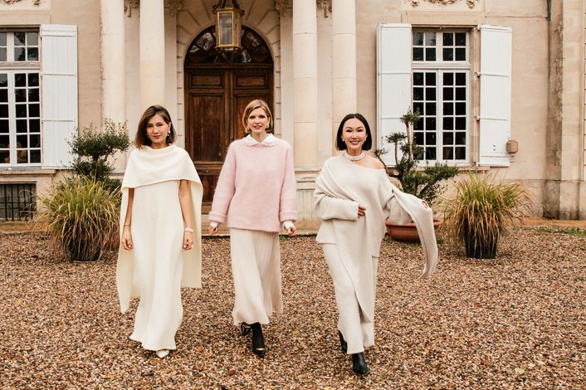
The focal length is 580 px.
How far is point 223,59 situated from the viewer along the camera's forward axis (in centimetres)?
1057

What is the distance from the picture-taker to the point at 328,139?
34.4 ft

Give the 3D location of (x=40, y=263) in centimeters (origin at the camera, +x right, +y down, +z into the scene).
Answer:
(-295, 80, 661)

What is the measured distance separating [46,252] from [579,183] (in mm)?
9006

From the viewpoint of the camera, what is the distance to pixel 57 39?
32.7 ft

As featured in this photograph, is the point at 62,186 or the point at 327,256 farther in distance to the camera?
the point at 62,186

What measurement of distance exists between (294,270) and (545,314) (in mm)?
2571

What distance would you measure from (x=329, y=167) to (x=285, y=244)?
443 centimetres

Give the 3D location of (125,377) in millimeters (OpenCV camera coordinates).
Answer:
(-964, 1054, 3293)

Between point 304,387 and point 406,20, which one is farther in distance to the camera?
point 406,20

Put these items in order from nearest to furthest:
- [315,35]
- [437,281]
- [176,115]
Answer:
1. [437,281]
2. [315,35]
3. [176,115]

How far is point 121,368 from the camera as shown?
343 cm

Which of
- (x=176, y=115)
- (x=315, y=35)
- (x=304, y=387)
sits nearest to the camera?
(x=304, y=387)

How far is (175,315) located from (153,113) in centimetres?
133

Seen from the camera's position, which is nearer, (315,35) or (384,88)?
(315,35)

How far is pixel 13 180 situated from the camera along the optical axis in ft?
33.0

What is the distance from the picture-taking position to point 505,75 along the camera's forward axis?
1089 centimetres

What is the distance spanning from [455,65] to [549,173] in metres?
2.68

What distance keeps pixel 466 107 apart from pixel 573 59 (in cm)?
200

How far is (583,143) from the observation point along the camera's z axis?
10.7m

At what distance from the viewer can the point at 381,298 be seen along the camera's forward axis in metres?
5.28

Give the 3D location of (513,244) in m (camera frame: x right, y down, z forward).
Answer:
(3.00, 0.67, 8.11)

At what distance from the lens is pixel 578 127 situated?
1074 cm
